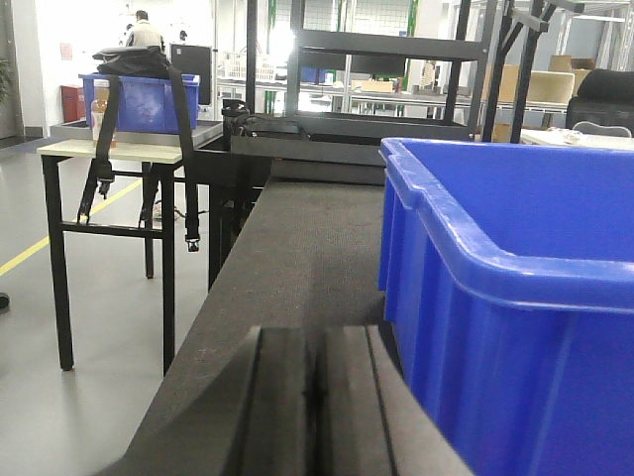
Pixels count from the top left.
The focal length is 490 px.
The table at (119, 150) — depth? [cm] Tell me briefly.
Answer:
Looking through the camera, the table at (119, 150) is about 146 cm away.
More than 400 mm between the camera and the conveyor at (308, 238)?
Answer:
Yes.
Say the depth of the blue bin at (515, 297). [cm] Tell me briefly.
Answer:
The range from the camera to the blue bin at (515, 297) is 18 cm.
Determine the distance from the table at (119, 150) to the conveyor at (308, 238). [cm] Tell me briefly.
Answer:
The table at (119, 150) and the conveyor at (308, 238) sit about 95 cm from each other.
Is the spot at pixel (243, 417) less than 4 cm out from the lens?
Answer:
No.
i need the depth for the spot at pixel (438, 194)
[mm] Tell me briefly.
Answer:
The estimated depth of the spot at pixel (438, 194) from the camera is 279 mm.
